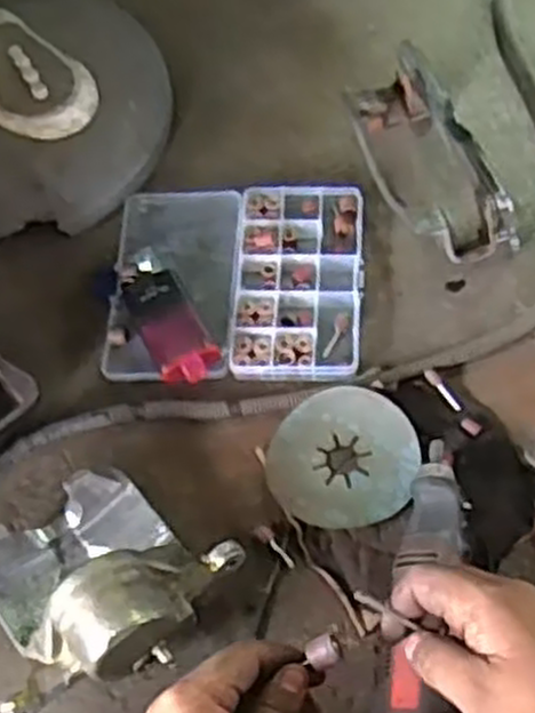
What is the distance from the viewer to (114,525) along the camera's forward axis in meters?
0.63

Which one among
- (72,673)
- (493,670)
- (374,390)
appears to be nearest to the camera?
(493,670)

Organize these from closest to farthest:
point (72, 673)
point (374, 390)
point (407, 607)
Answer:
point (407, 607) < point (72, 673) < point (374, 390)

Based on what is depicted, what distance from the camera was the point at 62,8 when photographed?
35.84 inches

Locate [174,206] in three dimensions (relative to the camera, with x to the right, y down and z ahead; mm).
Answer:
(-76, -121, 791)

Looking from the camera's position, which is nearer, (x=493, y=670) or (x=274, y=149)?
(x=493, y=670)

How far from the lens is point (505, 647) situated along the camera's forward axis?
35.0 centimetres

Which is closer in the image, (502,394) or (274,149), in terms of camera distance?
(502,394)

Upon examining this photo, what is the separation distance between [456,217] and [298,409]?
0.724ft

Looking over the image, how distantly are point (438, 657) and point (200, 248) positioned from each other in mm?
465

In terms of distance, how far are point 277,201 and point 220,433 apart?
212mm

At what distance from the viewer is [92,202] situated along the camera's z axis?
78.7 centimetres

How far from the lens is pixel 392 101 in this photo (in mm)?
809

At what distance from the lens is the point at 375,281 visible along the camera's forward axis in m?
0.75

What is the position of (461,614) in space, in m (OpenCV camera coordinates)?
(0.082, 0.109, 0.370)

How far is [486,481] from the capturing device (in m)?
0.62

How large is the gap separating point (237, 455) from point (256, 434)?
0.02 m

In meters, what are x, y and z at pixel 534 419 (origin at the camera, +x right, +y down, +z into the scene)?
(0.200, 0.048, 0.669)

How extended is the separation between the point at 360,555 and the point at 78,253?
1.143 feet

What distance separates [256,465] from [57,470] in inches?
5.84

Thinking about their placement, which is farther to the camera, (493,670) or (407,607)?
(407,607)

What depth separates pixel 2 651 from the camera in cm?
61.0

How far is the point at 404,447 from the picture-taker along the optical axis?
64.2 cm
